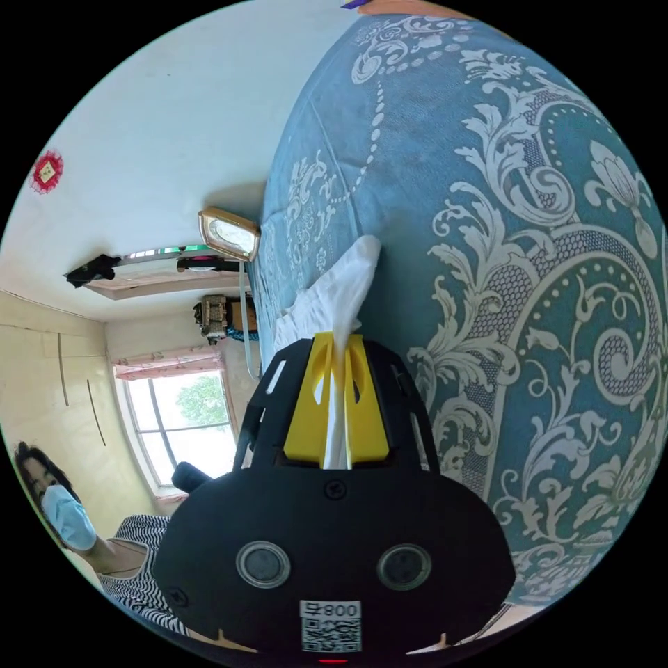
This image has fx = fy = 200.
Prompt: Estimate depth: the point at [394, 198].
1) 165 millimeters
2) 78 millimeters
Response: 1) 165 millimeters

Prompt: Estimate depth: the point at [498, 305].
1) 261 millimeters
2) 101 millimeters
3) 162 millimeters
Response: 2) 101 millimeters

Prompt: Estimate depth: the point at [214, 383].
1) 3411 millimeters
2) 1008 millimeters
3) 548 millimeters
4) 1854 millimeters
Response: 1) 3411 millimeters

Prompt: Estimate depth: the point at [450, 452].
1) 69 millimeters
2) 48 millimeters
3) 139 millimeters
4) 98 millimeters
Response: 3) 139 millimeters

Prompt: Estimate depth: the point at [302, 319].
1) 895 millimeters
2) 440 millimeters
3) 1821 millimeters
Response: 2) 440 millimeters

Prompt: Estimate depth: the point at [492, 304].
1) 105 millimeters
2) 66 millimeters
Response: 1) 105 millimeters

